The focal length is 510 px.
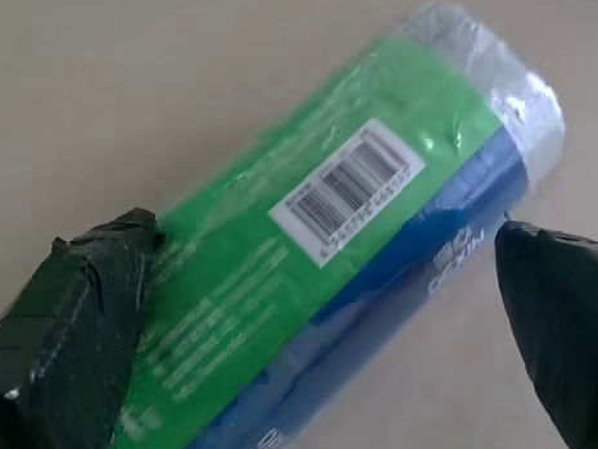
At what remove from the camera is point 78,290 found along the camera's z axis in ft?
0.220

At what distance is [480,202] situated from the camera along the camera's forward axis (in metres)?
0.114

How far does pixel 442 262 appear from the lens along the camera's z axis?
113mm

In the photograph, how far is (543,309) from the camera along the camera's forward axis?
3.32 inches

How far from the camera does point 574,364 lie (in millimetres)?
76

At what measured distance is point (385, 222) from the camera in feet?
0.338

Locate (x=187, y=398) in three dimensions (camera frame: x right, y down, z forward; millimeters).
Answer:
(-20, 31, 90)

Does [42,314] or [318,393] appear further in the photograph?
[318,393]

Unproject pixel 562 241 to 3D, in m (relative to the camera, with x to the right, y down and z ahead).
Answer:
(0.042, 0.003, 0.083)

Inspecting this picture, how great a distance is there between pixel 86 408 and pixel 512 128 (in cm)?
10.3

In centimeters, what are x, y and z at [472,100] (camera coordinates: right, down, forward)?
(3.9, -2.8, 11.4)

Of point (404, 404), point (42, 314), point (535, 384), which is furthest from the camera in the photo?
point (404, 404)

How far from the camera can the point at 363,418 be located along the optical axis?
0.397 feet

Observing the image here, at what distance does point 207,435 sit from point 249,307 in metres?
0.024

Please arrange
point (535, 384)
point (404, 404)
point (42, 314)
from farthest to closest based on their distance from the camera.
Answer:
point (404, 404), point (535, 384), point (42, 314)

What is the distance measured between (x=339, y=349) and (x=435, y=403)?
0.034 meters

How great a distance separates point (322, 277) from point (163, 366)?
3.4cm

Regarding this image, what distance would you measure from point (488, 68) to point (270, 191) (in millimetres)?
61

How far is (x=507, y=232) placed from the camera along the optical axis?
0.309 feet

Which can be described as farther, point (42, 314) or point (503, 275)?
point (503, 275)

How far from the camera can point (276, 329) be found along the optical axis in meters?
0.095
